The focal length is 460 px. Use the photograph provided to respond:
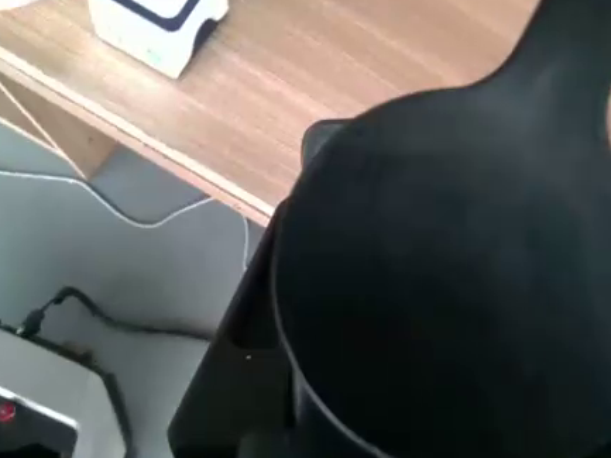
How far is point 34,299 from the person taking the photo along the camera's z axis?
3.556 ft

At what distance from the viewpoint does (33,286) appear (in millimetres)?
1088

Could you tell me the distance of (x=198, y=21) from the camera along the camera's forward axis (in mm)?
478

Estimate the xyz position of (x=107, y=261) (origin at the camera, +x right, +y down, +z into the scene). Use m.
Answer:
(-0.463, 0.076, 1.111)

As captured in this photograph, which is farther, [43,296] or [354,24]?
[43,296]

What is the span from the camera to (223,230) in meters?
1.143

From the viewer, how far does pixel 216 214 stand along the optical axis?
3.772 ft

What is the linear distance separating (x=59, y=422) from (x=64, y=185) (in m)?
0.542

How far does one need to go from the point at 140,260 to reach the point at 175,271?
0.282ft

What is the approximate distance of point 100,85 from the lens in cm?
49.7

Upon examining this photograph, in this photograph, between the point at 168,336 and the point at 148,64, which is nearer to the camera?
the point at 148,64

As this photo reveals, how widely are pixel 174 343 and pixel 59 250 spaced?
341 mm

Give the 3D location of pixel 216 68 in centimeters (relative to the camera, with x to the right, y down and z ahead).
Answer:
(-9.9, -18.0, 52.0)

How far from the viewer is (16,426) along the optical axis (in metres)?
0.855

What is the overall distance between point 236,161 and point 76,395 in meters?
0.665

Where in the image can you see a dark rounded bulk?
(470,261)

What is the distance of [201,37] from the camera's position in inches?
19.63
